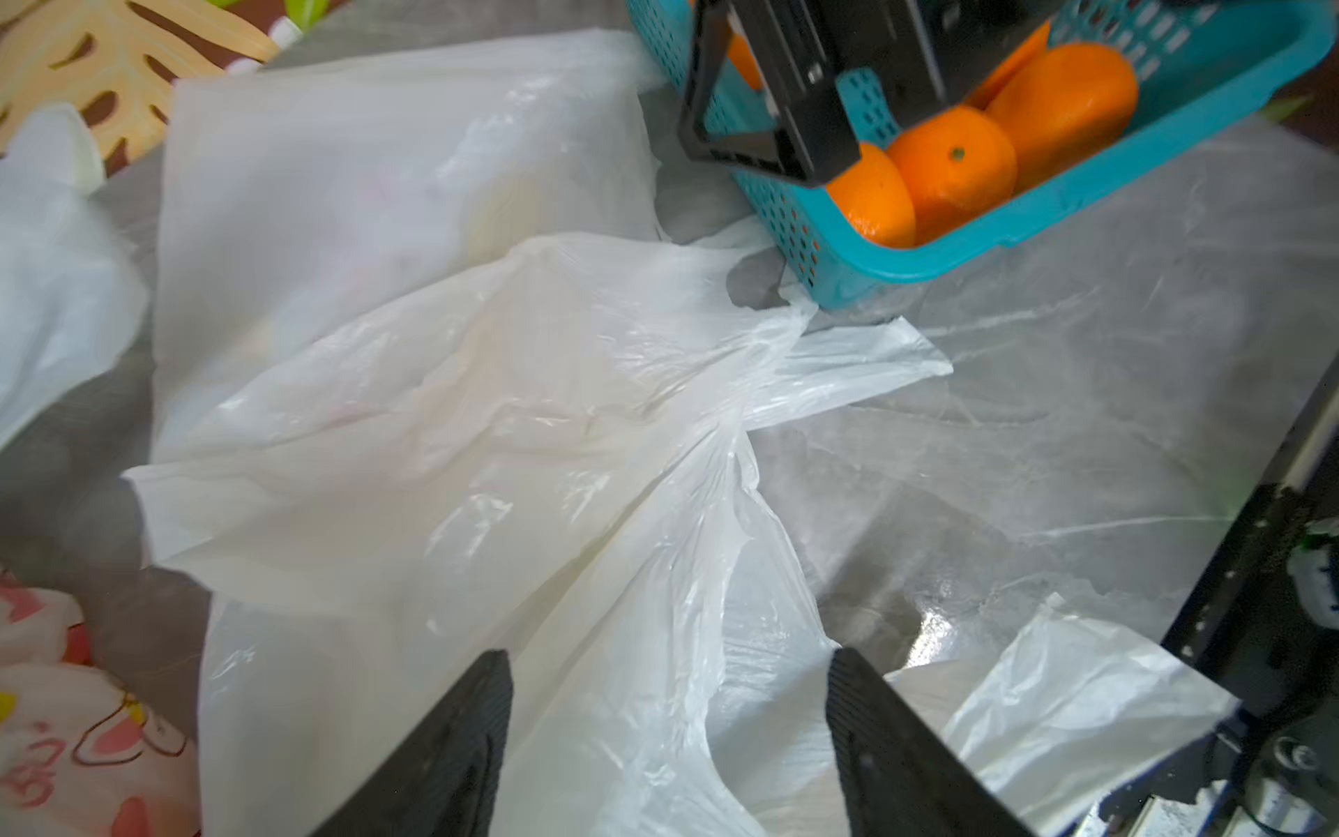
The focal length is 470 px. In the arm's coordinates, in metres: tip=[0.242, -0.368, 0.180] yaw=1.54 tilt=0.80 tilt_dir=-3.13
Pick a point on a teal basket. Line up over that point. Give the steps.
Teal basket: at (1211, 56)
Where the gripper would land: (681, 621)
Error right in the picture ≈ 0.271 m
Error up in the picture ≈ 0.250 m
Picture right, in the arm's axes = (cos(yaw), sin(yaw)) = (cos(1.54), sin(1.54)) = (0.031, 1.000)
Picture up, in the arm's axes = (-sin(yaw), cos(yaw)) = (-1.000, 0.031)
Move = error right · picture right + error up · picture up = 0.271 · (0.031, 1.000) + 0.250 · (-1.000, 0.031) = (-0.242, 0.279) m
New position = tip + move = (0.242, -0.368) + (-0.242, 0.279) = (0.000, -0.089) m
Length of the move = √((-0.242)² + 0.279²) = 0.369 m
Already lined up (within 0.02 m)? 0.369 ≥ 0.02, so no
